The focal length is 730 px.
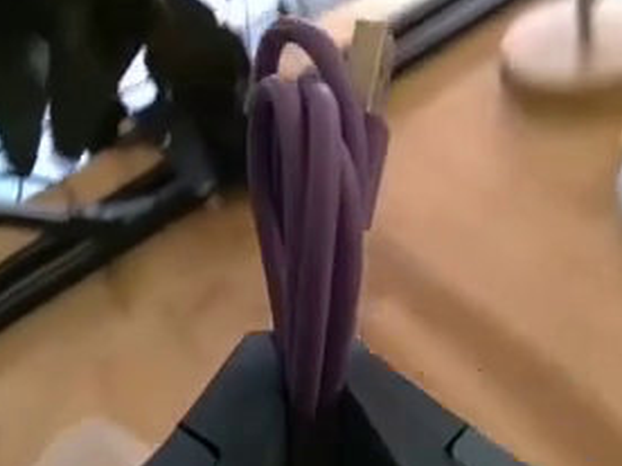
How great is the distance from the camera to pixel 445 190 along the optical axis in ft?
2.02

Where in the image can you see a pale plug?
(372, 52)

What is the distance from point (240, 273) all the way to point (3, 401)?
0.749ft

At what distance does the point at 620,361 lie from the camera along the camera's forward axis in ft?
1.51

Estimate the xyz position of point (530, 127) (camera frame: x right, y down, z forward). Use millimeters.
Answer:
(183, -89, 636)

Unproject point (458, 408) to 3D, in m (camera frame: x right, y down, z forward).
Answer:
(0.091, 0.111, 0.470)

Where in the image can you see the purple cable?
(307, 190)

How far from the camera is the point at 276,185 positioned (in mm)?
90

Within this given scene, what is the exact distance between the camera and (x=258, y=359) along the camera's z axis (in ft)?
0.31

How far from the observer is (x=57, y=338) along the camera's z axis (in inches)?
24.67

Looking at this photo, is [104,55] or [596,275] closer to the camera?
[104,55]

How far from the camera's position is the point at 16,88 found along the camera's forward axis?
0.26 meters

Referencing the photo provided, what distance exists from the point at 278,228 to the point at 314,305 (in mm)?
11

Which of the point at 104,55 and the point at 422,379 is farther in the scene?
the point at 422,379

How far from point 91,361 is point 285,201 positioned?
0.55 meters

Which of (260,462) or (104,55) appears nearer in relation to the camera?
(260,462)

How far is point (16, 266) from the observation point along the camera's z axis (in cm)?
69.4

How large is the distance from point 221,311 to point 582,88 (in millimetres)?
341

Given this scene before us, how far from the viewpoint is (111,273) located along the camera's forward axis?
2.200 feet
